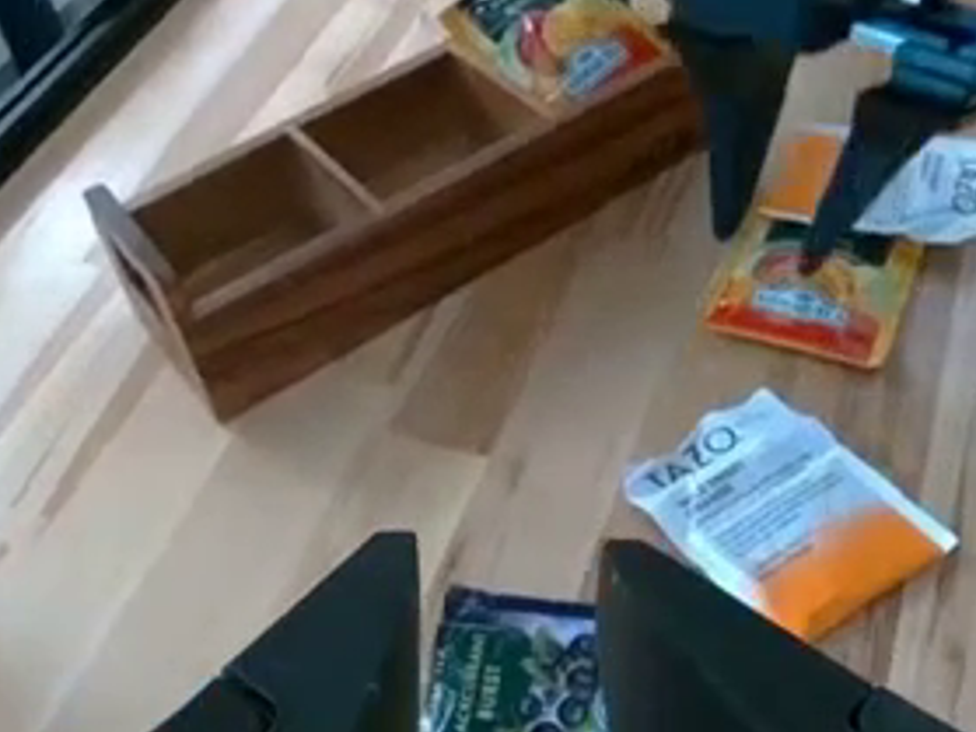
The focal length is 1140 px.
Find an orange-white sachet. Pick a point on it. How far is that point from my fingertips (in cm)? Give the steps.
Where the fingertips would meet: at (528, 597), depth ~ 11.0 cm
Orange-white sachet: at (785, 516), depth ~ 34.3 cm
Ahead = object depth - fingertip depth = 34.3 - 11.0 = 23.3 cm
Right of the fingertips ~ 9.9 cm
Down from the fingertips ~ 1.7 cm
Straight-line distance = sqrt(ahead**2 + right**2 + down**2) = sqrt(23.3**2 + 9.9**2 + 1.7**2) = 25.4 cm
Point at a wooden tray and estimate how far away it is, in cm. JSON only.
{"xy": [351, 215], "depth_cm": 41.0}
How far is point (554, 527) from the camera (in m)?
0.357
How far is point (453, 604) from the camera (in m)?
0.341
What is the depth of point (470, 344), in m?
0.416
